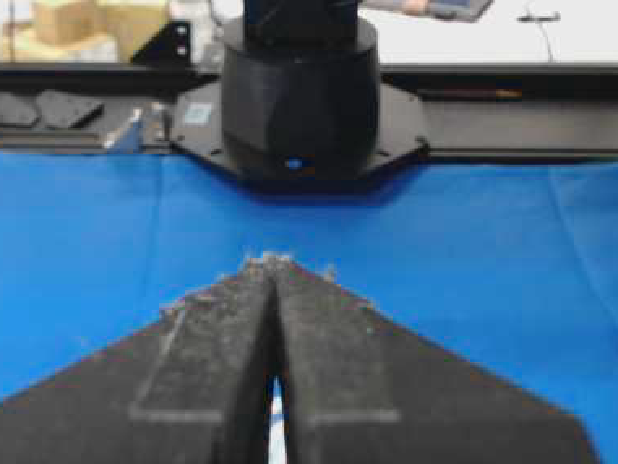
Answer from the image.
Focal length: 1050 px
Operator: Estimate how far the point at <278, 52> lies from the point at <592, 372> in the physical scene. Reply in plain English.
Robot: The distance of the point at <592, 372> from the point at <278, 52> is about 329mm.
Operator: Checking: how far is the point at <278, 52> from my camera right now? Reply in plain English.
Robot: The point at <278, 52> sits 776mm from the camera.
Operator: Which is at a greater distance from the camera, the point at <592, 372> or the point at <394, 21>? Reply in plain English.
Robot: Between the point at <592, 372> and the point at <394, 21>, the more distant from the lens is the point at <394, 21>.
Operator: Which one is closer to the lens, the point at <51, 362> or the point at <482, 180>, in this image? Reply in plain English.
Robot: Comparing the point at <51, 362> with the point at <482, 180>, the nearer to the camera is the point at <51, 362>.
